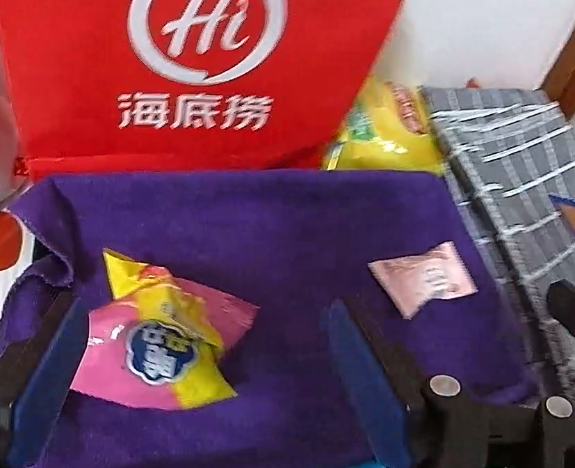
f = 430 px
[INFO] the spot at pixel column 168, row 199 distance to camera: 29.2 centimeters.
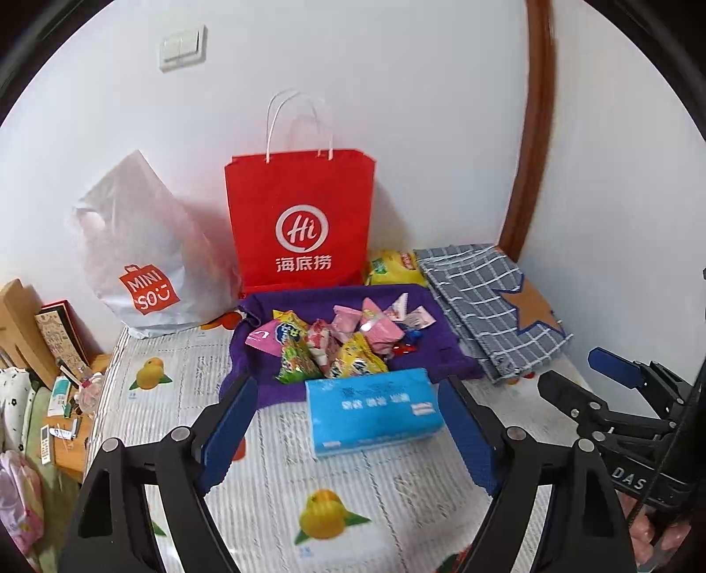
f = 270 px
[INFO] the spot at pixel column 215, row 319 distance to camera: 46.7 centimeters.
